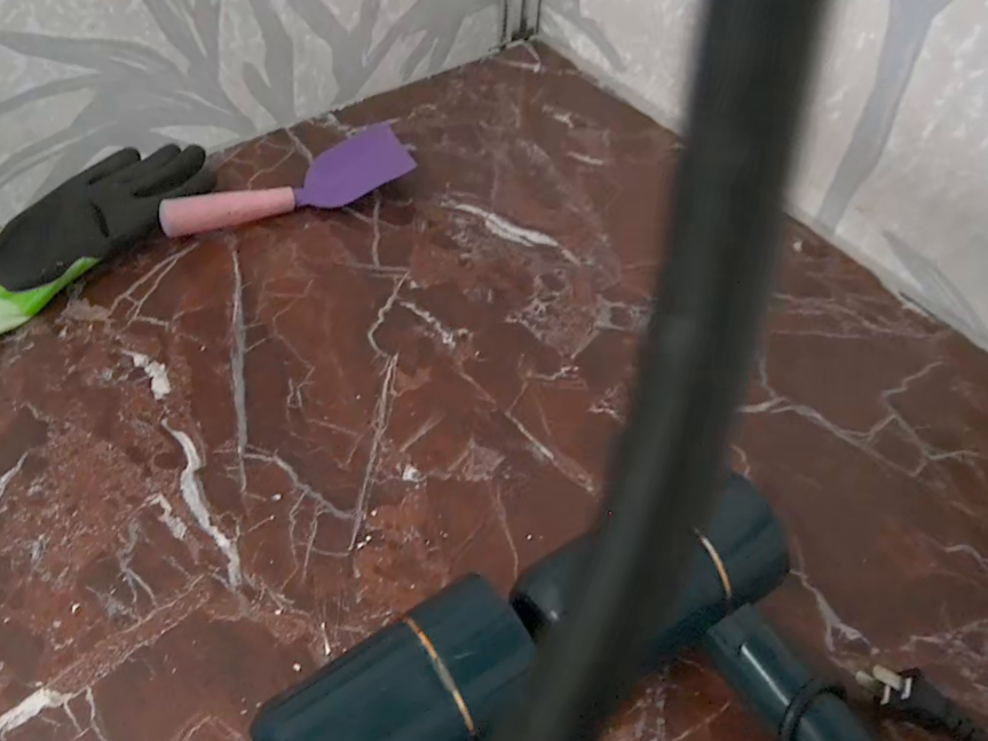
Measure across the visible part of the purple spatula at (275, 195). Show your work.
Actual size ≈ 19.7 cm
Opposite edges: (167, 234), (405, 149)
Apparent size = sqrt((405 - 167)^2 + (234 - 149)^2) = 253 px
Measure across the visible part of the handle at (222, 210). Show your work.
Actual size ≈ 10.3 cm
Opposite edges: (159, 219), (294, 200)
Apparent size = sqrt((294 - 159)^2 + (219 - 200)^2) = 136 px
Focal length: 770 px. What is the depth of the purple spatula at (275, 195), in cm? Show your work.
Distance = focal length * actual size / apparent size = 770 * 19.7 / 253 = 60.0 cm
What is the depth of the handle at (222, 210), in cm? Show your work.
Distance = focal length * actual size / apparent size = 770 * 10.3 / 136 = 58.3 cm
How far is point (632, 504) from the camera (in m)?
0.06
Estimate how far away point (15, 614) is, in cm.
41.0
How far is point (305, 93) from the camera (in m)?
0.78
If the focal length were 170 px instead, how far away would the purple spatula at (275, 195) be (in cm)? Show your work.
Distance = focal length * actual size / apparent size = 170 * 19.7 / 253 = 13.2 cm
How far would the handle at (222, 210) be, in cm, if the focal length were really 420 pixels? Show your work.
Distance = focal length * actual size / apparent size = 420 * 10.3 / 136 = 31.8 cm
